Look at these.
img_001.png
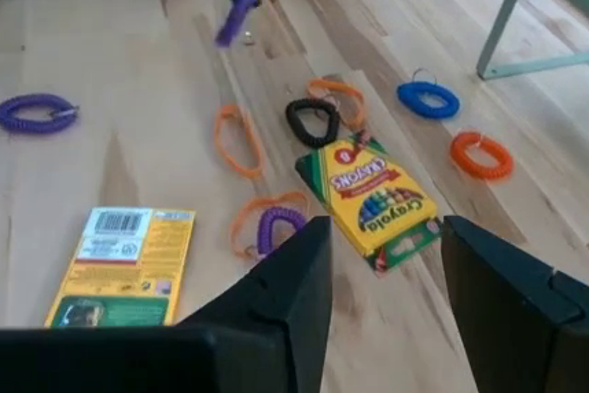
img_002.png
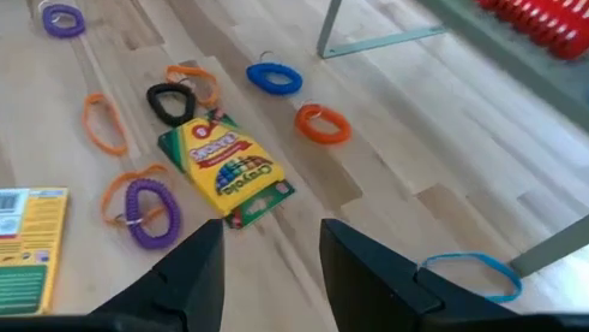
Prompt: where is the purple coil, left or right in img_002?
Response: left

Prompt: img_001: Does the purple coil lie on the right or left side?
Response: left

